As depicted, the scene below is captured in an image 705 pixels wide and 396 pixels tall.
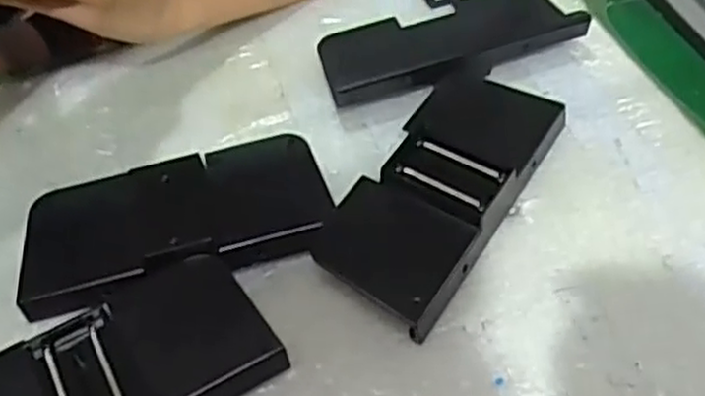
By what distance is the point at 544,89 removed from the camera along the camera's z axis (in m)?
0.46

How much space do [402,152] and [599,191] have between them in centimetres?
10.9

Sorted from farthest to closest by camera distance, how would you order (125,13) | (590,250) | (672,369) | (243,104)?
(243,104)
(125,13)
(590,250)
(672,369)

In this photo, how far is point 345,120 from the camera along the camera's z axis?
460mm

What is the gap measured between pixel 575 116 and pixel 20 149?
1.124 ft

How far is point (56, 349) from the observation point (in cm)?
34.0

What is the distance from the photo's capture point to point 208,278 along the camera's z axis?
0.37 meters

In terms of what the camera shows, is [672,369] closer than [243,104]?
Yes

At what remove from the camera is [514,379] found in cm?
34.2

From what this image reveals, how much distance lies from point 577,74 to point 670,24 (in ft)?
0.29

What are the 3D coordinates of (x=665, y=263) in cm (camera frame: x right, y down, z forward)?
(15.6, 3.3, 37.2)

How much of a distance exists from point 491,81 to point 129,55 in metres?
0.25

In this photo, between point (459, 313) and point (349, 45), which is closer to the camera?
point (459, 313)

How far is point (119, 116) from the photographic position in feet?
1.56

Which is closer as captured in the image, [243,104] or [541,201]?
[541,201]

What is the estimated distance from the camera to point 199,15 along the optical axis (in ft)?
1.65

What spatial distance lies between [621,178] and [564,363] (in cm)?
11.8

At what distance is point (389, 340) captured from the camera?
36.1cm

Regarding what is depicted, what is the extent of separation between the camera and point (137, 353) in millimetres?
342

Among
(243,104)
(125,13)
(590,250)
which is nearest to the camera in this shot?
(590,250)

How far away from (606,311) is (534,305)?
3.4 cm

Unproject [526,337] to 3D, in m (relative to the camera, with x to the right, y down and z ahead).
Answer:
(0.083, 0.066, 0.355)

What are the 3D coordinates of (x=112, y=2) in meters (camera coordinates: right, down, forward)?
(-0.135, -0.110, 0.419)
